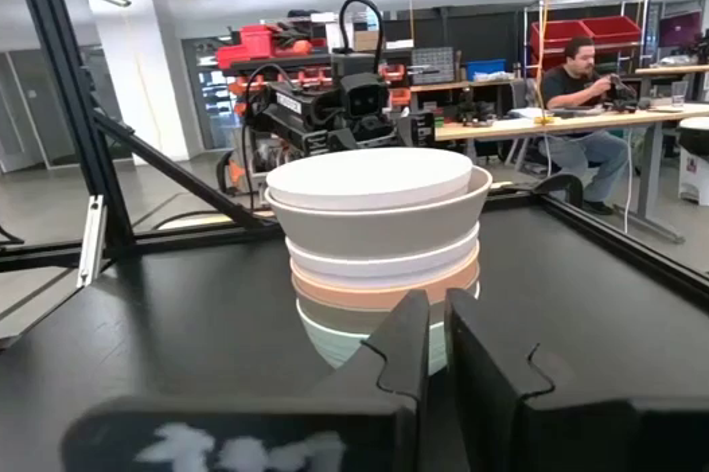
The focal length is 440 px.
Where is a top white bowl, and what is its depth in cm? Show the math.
Position in the image: (382, 178)
Edges: (268, 184), (470, 174)
Apparent size = sqrt((470 - 268)**2 + (184 - 174)**2) = 202 px
True size ~ 13.8 cm
Distance from the camera = focal length * true size / apparent size = 440 * 13.8 / 202 = 30.1 cm
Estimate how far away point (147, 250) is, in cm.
71.6
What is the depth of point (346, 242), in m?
0.273
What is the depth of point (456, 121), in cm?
268.5
